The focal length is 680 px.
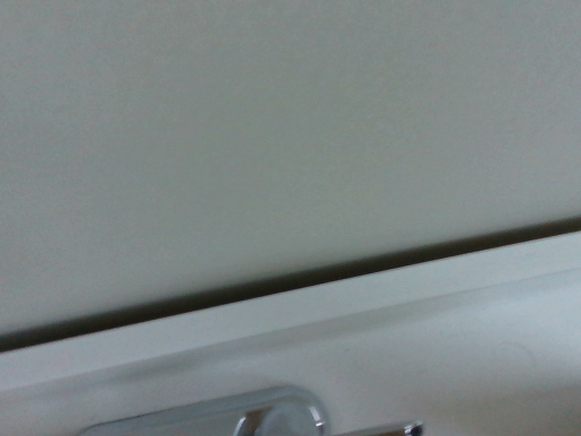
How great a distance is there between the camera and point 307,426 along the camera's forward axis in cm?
34.9

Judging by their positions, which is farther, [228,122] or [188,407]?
[188,407]

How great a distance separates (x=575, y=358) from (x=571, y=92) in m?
0.154

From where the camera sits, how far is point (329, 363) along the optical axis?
14.81 inches

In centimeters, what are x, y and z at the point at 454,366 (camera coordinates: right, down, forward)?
(8.9, 8.1, 37.3)

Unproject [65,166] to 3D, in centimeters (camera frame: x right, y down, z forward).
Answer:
(-9.9, -2.3, 30.5)

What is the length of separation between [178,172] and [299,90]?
66 millimetres

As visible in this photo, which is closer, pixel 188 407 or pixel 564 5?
pixel 564 5

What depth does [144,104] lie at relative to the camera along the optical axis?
0.947ft

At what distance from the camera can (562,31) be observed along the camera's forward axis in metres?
0.281

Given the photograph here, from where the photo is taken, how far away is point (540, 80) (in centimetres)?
29.3

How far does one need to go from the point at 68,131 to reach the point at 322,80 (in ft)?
0.362

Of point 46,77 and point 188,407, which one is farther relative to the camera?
point 188,407

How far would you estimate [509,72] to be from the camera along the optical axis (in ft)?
0.953

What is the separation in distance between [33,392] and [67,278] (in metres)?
0.079

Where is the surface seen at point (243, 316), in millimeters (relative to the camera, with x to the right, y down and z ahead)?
(-22, 46, 321)

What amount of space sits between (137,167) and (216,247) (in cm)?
5.5

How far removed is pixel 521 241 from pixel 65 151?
0.223 meters

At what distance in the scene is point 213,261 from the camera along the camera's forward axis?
33.7 centimetres

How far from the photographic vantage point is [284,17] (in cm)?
27.1

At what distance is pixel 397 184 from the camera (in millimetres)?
319
